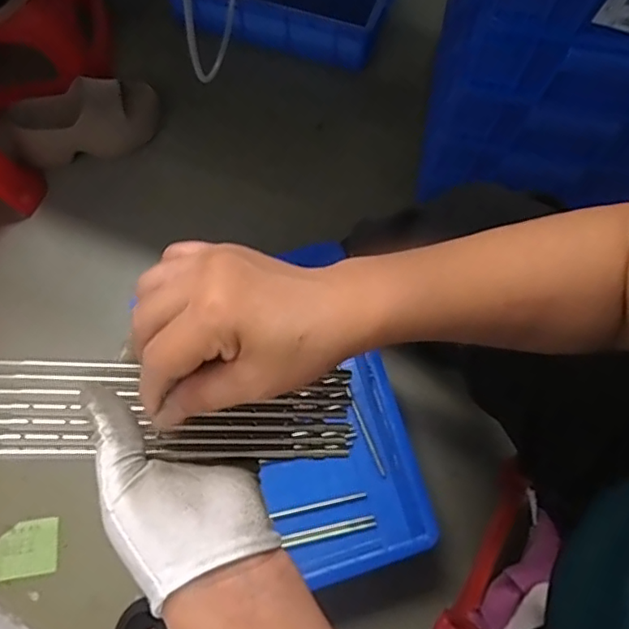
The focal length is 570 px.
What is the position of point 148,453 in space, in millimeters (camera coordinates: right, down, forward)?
(-91, 74, 327)

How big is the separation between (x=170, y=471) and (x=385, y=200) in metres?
0.71

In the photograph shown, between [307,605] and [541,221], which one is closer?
[307,605]

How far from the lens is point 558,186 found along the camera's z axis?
30.13 inches

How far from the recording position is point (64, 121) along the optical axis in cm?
98.5

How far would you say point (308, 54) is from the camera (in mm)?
1046

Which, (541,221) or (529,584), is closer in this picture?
(541,221)

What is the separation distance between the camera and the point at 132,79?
37.94 inches

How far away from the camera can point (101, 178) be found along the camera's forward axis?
0.96m

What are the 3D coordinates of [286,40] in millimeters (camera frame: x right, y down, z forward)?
(-53, -523, 1032)

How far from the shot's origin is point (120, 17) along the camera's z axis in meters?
0.99

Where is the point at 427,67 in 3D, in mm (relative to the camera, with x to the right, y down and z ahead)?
(208, -457, 1011)

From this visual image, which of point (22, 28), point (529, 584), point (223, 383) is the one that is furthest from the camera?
point (22, 28)

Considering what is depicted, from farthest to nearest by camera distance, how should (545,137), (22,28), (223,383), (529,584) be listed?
(22,28), (545,137), (529,584), (223,383)

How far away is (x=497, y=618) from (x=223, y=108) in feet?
2.76

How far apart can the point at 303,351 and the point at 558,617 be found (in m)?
0.34

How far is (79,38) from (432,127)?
0.63 m

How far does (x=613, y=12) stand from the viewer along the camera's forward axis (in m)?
0.52

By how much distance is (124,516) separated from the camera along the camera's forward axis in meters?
0.29

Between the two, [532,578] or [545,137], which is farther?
[545,137]

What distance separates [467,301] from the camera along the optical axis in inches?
12.46

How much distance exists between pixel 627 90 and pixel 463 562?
612 mm

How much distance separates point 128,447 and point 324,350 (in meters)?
0.11
